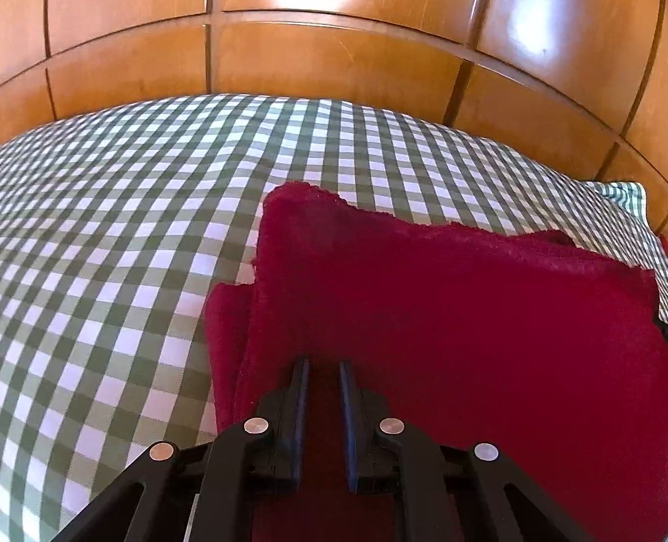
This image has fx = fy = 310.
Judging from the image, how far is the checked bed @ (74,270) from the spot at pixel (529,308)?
28.9 centimeters

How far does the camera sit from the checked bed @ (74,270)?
15.4 centimeters

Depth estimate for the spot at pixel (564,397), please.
12.1 centimeters

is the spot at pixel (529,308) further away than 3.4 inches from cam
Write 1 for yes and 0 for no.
1

